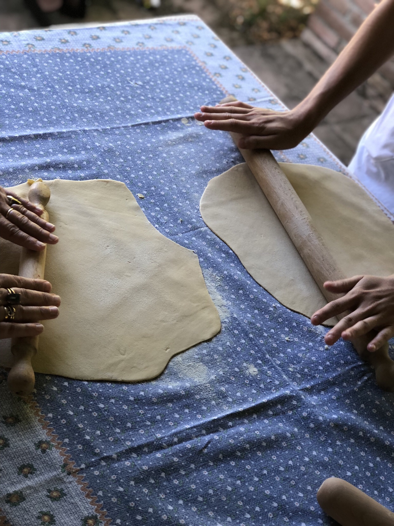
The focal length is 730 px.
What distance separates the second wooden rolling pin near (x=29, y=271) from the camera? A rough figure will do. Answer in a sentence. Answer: The depth of the second wooden rolling pin near (x=29, y=271) is 4ft.
